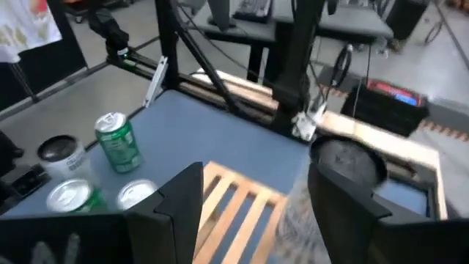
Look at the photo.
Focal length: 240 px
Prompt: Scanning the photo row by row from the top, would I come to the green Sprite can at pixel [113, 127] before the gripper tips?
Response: Yes.

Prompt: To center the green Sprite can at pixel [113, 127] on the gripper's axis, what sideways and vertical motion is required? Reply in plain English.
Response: To line the gripper up with the green Sprite can at pixel [113, 127] in its own frame, it should move 24.2 centimetres to the left and 8.7 centimetres down.

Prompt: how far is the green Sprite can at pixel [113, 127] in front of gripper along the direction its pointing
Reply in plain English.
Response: The approach depth from the fingertips to the green Sprite can at pixel [113, 127] is about 31.4 centimetres.

